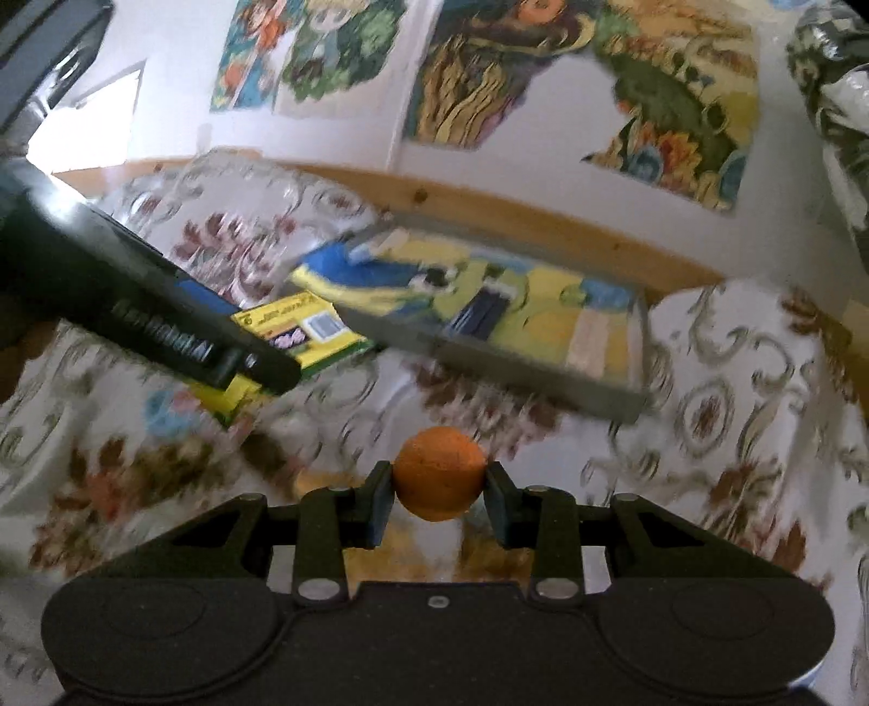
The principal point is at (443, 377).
What translation vector, in inches, points from the camera to the small orange ball-shaped snack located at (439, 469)? Axes: x right, y down, z forward. -> 0.0, 1.2, 5.2
